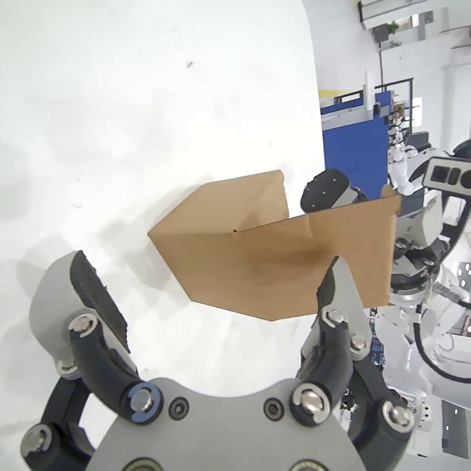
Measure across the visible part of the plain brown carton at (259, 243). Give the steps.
True span ≈ 15.8 cm
Edges: (150, 230), (392, 259)
Apparent span = √((392 − 150)² + (259 − 230)²) = 244 px
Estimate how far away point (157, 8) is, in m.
0.161
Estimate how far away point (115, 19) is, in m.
0.137
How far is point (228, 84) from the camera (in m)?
0.239
